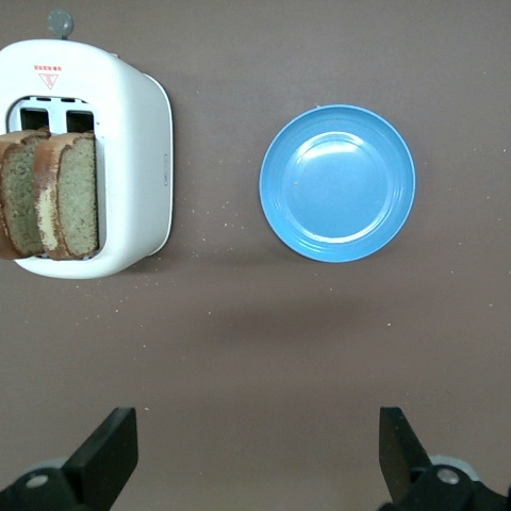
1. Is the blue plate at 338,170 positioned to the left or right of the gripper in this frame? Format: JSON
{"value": "right"}
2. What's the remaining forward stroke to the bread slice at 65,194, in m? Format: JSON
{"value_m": 0.176}
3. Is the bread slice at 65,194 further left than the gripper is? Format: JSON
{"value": true}
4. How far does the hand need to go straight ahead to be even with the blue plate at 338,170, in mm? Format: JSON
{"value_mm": 386}
